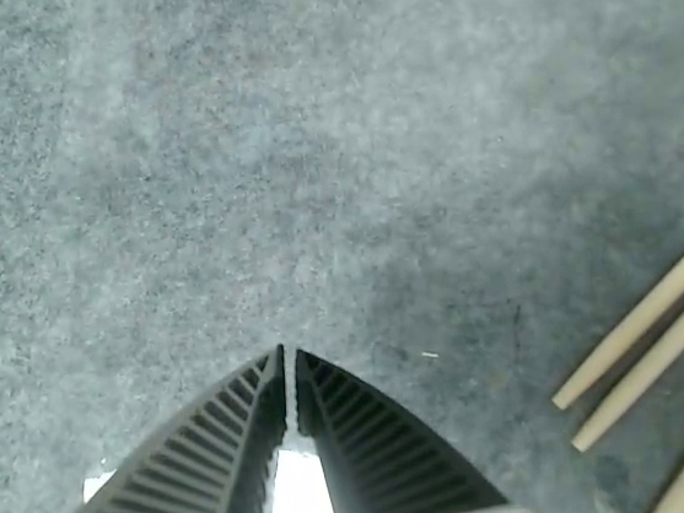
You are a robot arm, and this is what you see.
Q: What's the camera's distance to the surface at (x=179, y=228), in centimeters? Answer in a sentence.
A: In camera coordinates, the surface at (x=179, y=228) has a depth of 18.3 centimeters.
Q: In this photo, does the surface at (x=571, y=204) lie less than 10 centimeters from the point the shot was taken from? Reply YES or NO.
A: NO
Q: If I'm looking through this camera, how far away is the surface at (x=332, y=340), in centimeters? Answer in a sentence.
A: The z-distance from the camera to the surface at (x=332, y=340) is 16.6 centimeters.
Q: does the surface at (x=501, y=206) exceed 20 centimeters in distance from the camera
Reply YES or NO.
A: NO
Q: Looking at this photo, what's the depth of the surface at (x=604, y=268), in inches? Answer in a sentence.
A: The surface at (x=604, y=268) is at a depth of 5.9 inches.
